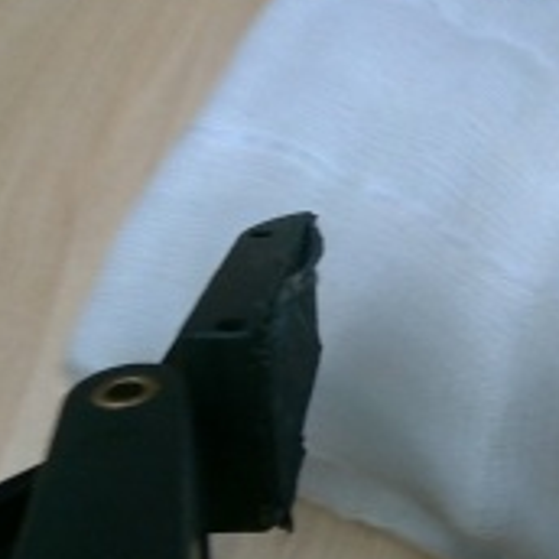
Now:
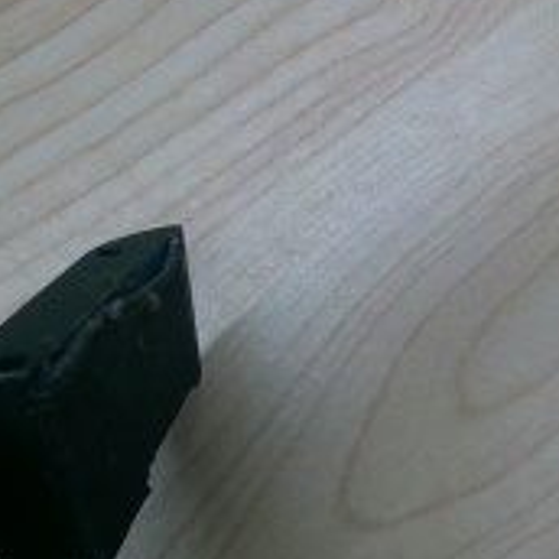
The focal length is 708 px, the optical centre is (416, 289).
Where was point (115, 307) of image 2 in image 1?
on the gripper
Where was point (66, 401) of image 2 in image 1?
on the gripper
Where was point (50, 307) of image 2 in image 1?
on the gripper
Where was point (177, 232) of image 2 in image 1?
on the gripper
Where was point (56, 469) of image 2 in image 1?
on the gripper
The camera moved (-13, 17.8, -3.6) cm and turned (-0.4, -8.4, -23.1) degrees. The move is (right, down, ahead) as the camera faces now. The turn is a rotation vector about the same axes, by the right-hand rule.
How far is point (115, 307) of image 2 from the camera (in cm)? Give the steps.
In image 1: it moves with the camera, so can't triangulate
Depth by eye ≈ 7.3 cm
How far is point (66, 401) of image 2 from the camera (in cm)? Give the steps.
In image 1: it moves with the camera, so can't triangulate
Depth by eye ≈ 6.3 cm
